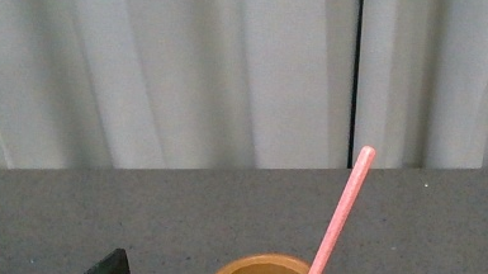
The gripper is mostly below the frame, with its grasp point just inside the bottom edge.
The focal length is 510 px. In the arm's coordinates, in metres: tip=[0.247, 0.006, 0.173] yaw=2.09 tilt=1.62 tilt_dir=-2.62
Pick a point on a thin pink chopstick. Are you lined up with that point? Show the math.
Thin pink chopstick: pixel (368, 154)
Where the gripper would land if lowered vertically: below the picture
Error right in the picture ≈ 0.036 m
Error up in the picture ≈ 0.176 m
Picture right, in the arm's axes = (cos(yaw), sin(yaw)) = (cos(2.09), sin(2.09)) = (-0.496, 0.868)
Picture up, in the arm's axes = (-sin(yaw), cos(yaw)) = (-0.868, -0.496)
Move = error right × picture right + error up × picture up = 0.036 × (-0.496, 0.868) + 0.176 × (-0.868, -0.496) = (-0.171, -0.056) m
Goal = tip + move = (0.247, 0.006) + (-0.171, -0.056) = (0.076, -0.050) m
Length of the move = √((-0.171)² + (-0.056)²) = 0.180 m
Lined up (within 0.02 m)? 0.180 ≥ 0.02, so no
